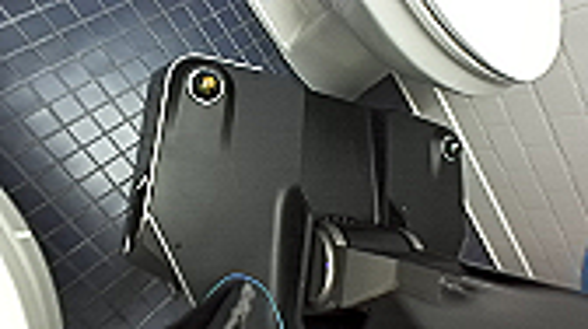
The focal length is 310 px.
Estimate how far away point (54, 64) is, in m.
0.619
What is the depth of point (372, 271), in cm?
36.4
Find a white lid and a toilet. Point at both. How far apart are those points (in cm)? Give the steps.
White lid: pixel (505, 29), depth ≈ 47.2 cm
Toilet: pixel (474, 47), depth ≈ 44.7 cm
Gap in the image plane ≈ 7.2 cm
Depth gap = 47.2 - 44.7 = 2.5 cm
Total distance = sqrt(gap in the image plane^2 + depth gap^2) = sqrt(7.2^2 + 2.5^2) = 7.6 cm
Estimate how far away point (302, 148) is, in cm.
57.9
